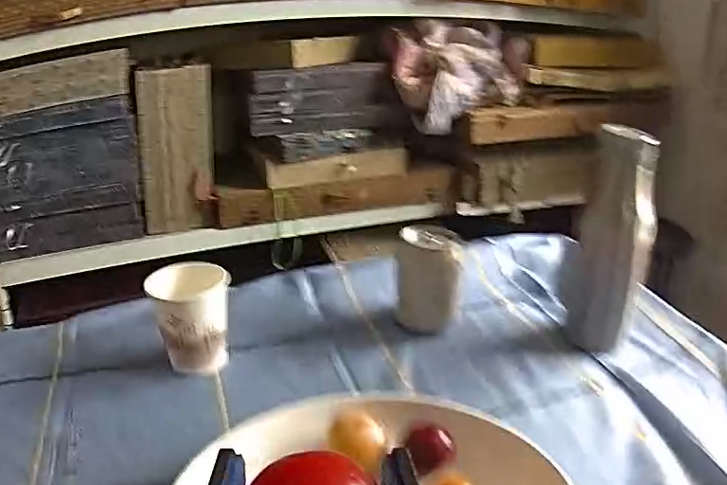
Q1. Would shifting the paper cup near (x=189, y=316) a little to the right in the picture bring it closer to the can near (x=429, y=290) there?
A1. Yes

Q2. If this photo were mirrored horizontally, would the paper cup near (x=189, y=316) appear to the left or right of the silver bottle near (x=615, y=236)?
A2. Right

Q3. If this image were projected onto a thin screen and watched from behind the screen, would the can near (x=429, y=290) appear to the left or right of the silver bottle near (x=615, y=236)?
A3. Right

